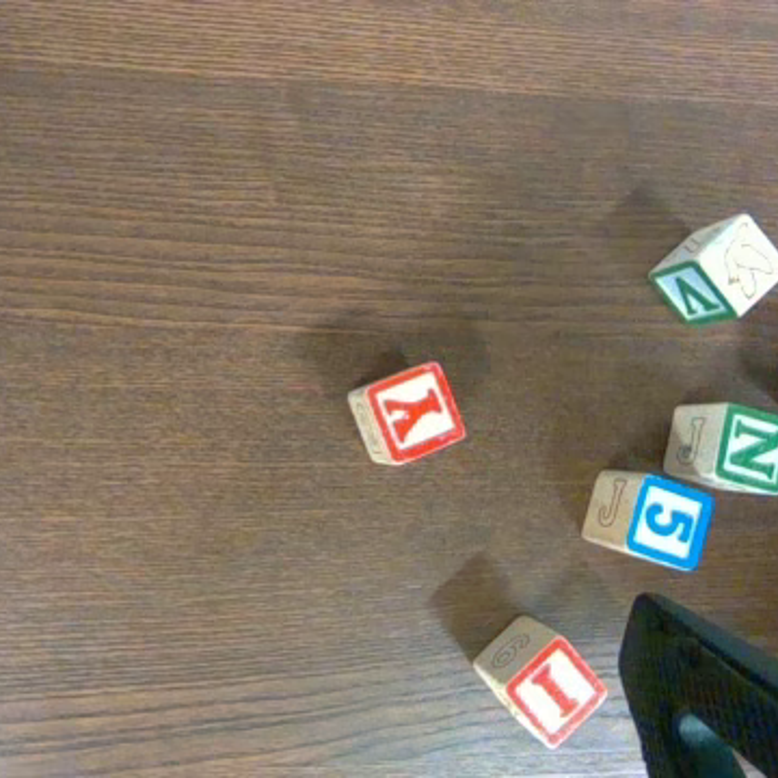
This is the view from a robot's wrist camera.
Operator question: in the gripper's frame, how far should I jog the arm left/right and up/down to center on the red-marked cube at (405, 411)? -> right: 4.3 cm, down: 4.5 cm
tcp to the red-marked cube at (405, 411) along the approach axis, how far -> about 15.2 cm
